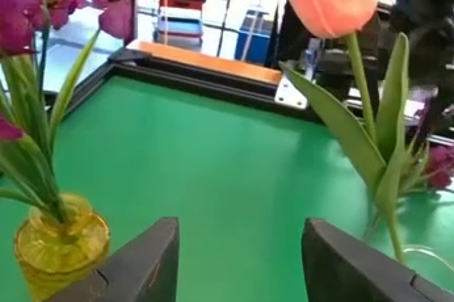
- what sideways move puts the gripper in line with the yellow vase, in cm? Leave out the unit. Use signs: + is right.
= -11.9
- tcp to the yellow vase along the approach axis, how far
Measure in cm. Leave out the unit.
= 17.9
